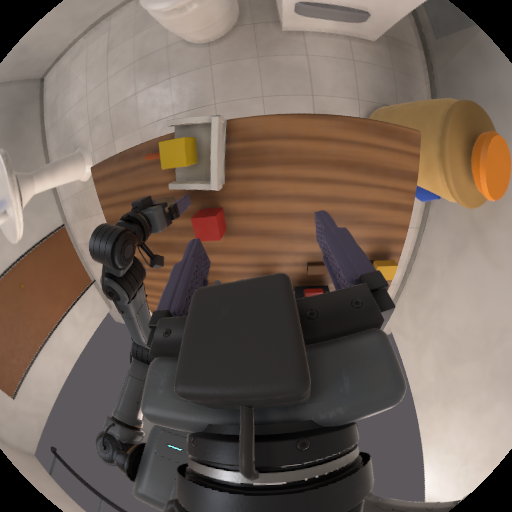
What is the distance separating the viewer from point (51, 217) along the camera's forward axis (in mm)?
1290

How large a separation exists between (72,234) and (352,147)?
2.825m

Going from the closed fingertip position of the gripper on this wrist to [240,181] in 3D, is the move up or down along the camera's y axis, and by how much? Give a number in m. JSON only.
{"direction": "up", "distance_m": 0.165}

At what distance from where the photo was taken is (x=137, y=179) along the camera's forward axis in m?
0.452

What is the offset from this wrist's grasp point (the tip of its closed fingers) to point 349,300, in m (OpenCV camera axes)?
(0.033, 0.031, -0.092)

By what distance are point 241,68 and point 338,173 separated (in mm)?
1059

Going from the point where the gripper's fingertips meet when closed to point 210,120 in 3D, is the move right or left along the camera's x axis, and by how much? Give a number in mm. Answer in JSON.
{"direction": "left", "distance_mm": 96}

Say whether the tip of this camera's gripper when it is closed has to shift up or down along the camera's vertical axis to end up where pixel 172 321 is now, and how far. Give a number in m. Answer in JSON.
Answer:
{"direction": "down", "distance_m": 0.044}

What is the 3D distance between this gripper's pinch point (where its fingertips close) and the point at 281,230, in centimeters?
35.2

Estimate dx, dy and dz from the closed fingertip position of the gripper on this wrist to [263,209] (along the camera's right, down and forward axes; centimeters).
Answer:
(1.6, -10.2, 31.6)

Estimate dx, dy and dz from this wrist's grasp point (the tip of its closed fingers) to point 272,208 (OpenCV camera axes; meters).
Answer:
(0.039, -0.104, 0.312)

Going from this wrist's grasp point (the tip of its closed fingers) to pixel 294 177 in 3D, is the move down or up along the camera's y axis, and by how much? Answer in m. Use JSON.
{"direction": "up", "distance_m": 0.169}

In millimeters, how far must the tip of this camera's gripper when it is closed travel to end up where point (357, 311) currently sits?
108

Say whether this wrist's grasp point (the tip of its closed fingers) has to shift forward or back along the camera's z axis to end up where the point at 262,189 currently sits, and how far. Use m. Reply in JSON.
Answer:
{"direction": "forward", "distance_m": 0.288}

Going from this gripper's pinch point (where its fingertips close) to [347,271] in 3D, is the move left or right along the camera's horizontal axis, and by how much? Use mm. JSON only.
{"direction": "right", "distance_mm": 44}

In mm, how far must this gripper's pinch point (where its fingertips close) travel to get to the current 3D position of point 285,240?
366

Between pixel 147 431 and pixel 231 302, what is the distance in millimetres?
4345

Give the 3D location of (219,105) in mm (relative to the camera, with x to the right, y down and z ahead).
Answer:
(-227, -936, 930)

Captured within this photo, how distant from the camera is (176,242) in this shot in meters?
0.556

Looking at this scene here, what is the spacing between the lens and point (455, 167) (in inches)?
13.57
